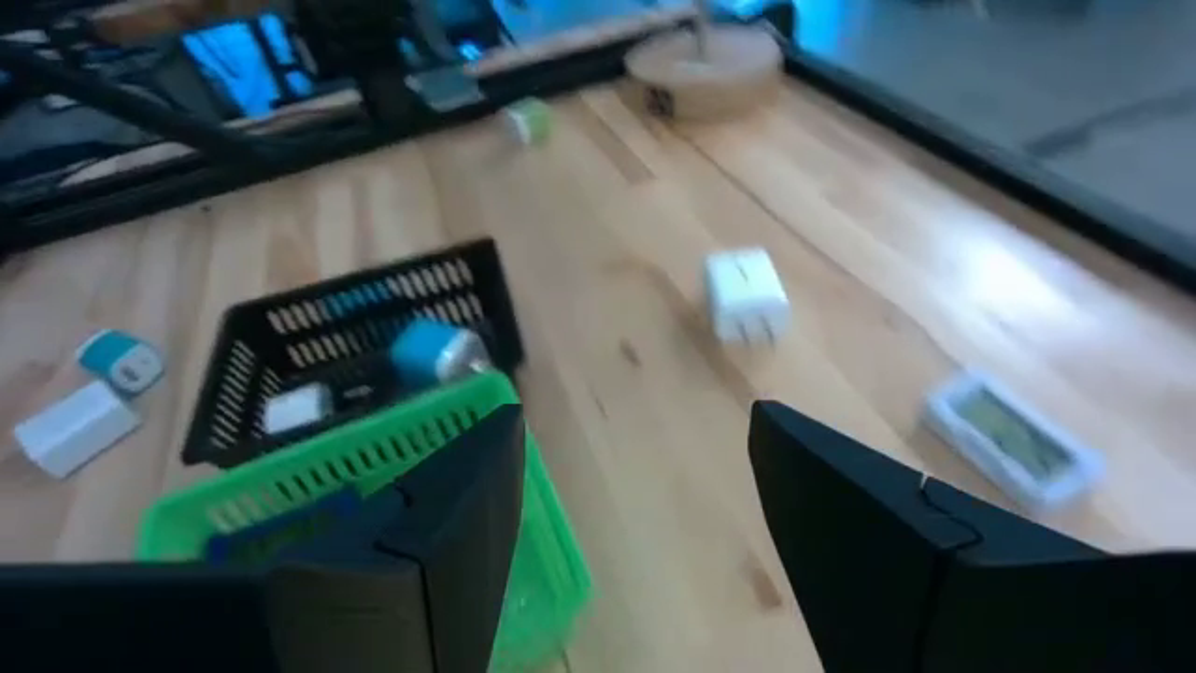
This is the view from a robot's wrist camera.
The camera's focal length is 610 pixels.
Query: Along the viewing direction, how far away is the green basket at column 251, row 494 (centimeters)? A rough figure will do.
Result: Estimated at 25 centimeters.
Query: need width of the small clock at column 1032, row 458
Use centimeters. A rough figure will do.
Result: I'd put it at 4 centimeters.
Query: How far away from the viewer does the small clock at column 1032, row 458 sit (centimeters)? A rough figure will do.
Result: The depth is 25 centimeters.
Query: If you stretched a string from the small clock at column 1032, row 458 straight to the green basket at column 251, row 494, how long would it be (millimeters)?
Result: Close to 322 millimeters.
